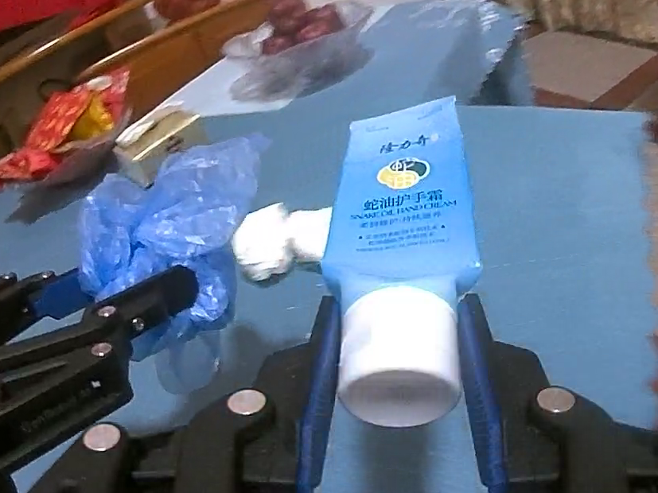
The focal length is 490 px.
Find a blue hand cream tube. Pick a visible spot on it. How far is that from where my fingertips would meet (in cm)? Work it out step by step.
Where the fingertips would meet: pixel (402, 319), depth: about 12.9 cm
Blue hand cream tube: pixel (400, 258), depth: about 13.2 cm
Forward = object depth - fingertip depth = 13.2 - 12.9 = 0.3 cm
Right of the fingertips: about -0.1 cm
Down from the fingertips: about -1.6 cm
Distance = sqrt(forward^2 + right^2 + down^2) = sqrt(0.3^2 + (-0.1)^2 + (-1.6)^2) = 1.6 cm
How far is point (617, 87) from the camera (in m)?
1.64
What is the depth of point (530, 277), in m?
0.35
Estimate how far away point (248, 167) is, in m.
0.22
